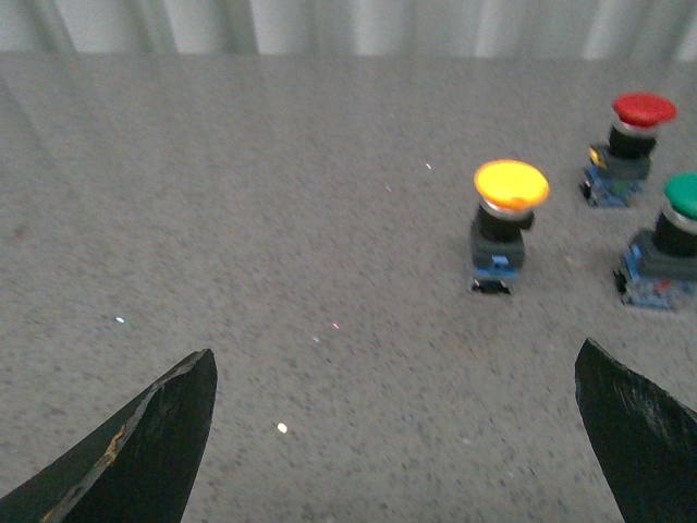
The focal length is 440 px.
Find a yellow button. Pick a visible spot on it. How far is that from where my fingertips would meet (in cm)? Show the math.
Where the fingertips would meet: pixel (392, 347), depth ≈ 10.2 cm
Yellow button: pixel (509, 184), depth ≈ 23.6 cm
Forward = object depth - fingertip depth = 23.6 - 10.2 = 13.4 cm
Right of the fingertips ≈ 7.7 cm
Down from the fingertips ≈ -6.4 cm
Straight-line distance = √(forward² + right² + down²) = √(13.4² + 7.7² + (-6.4)²) = 16.7 cm
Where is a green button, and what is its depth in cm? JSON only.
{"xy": [681, 190], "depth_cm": 22.1}
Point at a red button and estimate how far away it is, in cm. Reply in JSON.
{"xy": [639, 109], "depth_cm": 28.9}
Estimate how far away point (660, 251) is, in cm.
23.9
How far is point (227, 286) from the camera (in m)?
0.288
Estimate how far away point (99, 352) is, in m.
0.253
